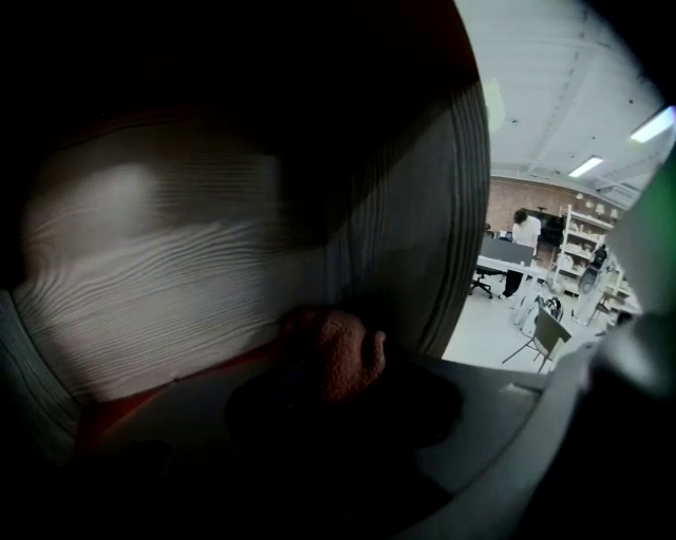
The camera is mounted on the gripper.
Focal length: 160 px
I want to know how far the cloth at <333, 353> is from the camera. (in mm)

83 mm.

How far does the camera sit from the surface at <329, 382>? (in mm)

77 mm.

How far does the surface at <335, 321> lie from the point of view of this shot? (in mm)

98 mm.

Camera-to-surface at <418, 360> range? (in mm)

67 mm.

